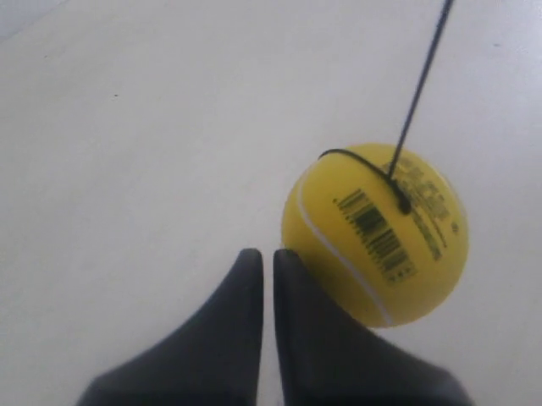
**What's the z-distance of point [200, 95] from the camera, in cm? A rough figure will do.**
Approximately 33 cm

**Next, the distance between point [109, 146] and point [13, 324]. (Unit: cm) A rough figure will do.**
Approximately 13 cm

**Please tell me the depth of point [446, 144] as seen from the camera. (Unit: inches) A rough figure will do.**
Approximately 11 in

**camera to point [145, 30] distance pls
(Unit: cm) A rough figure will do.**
Approximately 38 cm

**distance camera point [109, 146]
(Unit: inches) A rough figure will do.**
Approximately 12 in

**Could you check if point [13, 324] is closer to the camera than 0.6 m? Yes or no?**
Yes

